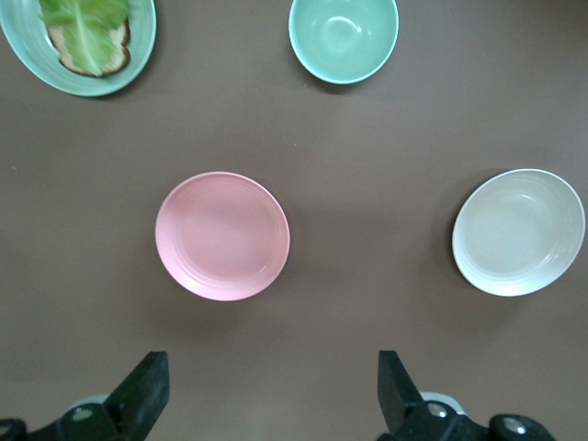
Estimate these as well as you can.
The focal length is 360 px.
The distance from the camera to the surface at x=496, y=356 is 24 inches.
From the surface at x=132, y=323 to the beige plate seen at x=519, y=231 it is 25 inches.
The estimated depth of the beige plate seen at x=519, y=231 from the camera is 21 inches.
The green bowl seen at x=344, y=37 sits 19 inches from the camera.
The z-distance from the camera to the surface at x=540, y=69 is 19 inches.
